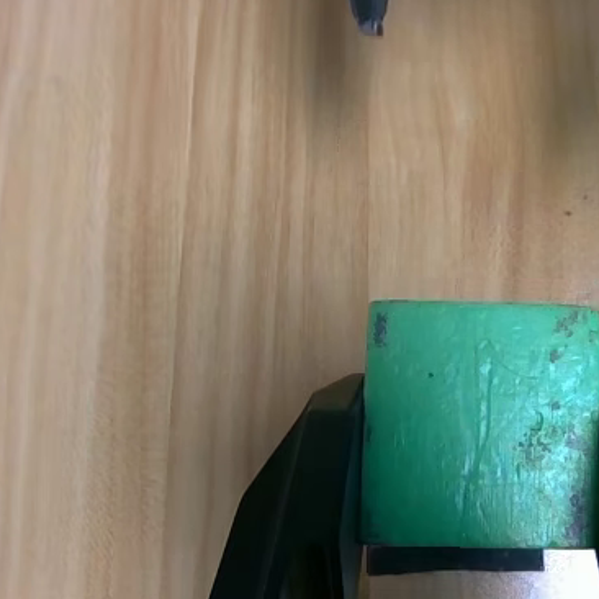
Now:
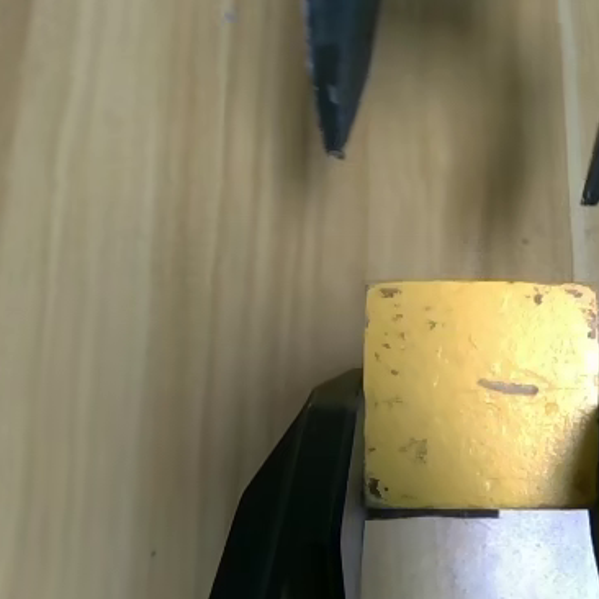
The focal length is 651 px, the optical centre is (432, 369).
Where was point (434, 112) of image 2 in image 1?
[450, 61]
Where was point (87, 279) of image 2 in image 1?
[30, 278]
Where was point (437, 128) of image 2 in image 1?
[454, 80]
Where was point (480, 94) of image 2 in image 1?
[506, 37]
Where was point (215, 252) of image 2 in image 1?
[183, 241]
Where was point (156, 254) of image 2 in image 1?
[112, 246]
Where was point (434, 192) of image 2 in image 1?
[452, 158]
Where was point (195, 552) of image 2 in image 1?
out of view
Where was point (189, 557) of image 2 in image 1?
out of view
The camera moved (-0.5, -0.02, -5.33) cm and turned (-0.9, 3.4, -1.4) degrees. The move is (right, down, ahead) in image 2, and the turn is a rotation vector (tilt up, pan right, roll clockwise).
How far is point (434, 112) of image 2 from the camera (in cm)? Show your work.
Match in image 1: (450, 61)
Lens distortion: small
With the camera's turn undone = (450, 61) rotated by (0.9, -3.4, 1.4) degrees = (419, 49)
Parallax in y = 49 - 112 = -63 px
Pixels from centre = 49 - 369 = -320 px
Depth = (focal length * move down - pixels from centre * move ahead) / parallax = (651 * (-0.02) - (-320) * (-5.33)) / (-63) = (-13.02 - 1705.6) / (-63) = -1718.62 / (-63) = 27.3 cm
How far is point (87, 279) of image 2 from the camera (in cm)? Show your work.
Match in image 1: (30, 278)
Lens distortion: small
With the camera's turn undone = (30, 278) rotated by (0.9, -3.4, 1.4) degrees = (-24, 253)
Parallax in x = -24 - 87 = -111 px
Pixels from centre = -24 - 432 = -456 px
Depth = (focal length * move right - pixels from centre * move ahead) / parallax = (651 * (-0.5) - (-456) * (-5.33)) / (-111) = (-325.5 - 2430.48) / (-111) = -2755.98 / (-111) = 24.8 cm
